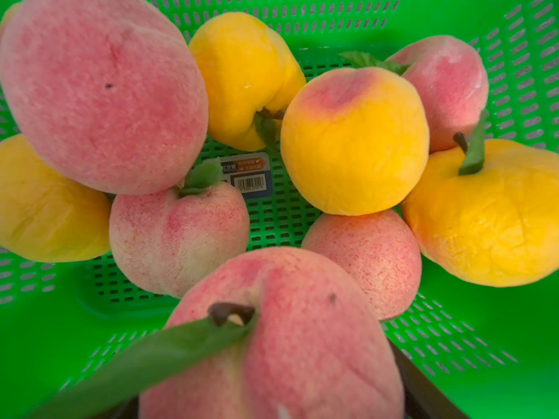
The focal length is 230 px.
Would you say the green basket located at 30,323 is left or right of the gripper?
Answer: left
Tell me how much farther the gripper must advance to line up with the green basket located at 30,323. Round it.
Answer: 0.04m
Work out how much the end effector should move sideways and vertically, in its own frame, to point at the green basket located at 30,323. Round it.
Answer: left by 0.15m and down by 0.04m
